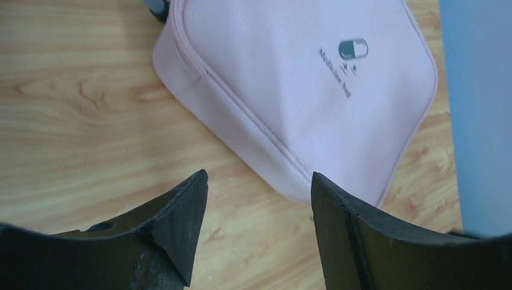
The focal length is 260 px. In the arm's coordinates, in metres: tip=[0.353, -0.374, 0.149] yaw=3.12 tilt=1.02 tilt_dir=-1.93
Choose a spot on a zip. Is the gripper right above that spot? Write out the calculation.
Zip: pixel (180, 40)
Where the gripper would land: (195, 169)
Gap right in the picture ≈ -0.036 m
Gap up in the picture ≈ 0.091 m
Picture right, in the arm's axes = (cos(yaw), sin(yaw)) = (cos(3.12), sin(3.12)) = (-1.000, 0.022)
Picture up, in the arm's axes = (-sin(yaw), cos(yaw)) = (-0.022, -1.000)
Move = gap right * picture right + gap up * picture up = -0.036 * (-1.000, 0.022) + 0.091 * (-0.022, -1.000) = (0.034, -0.092) m
New position = tip + move = (0.353, -0.374) + (0.034, -0.092) = (0.387, -0.466) m
Distance to move = sqrt(0.034^2 + (-0.092)^2) = 0.098 m
Lined up (within 0.02 m)? 0.098 >= 0.02, so no
